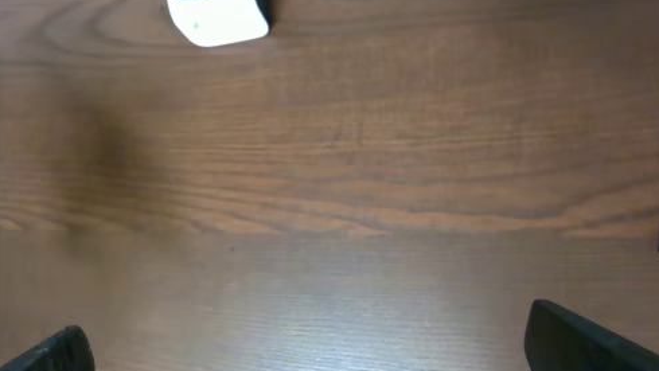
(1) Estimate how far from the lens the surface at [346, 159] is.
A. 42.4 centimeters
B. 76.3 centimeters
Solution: A.
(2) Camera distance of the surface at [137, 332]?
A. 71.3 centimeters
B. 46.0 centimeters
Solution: B.
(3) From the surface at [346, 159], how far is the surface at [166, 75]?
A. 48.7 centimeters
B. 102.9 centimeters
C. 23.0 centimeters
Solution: C.
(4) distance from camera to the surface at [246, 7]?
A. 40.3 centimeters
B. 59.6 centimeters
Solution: A.
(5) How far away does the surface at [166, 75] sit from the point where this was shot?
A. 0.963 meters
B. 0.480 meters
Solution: B.
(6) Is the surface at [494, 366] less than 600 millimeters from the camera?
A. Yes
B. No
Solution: A.
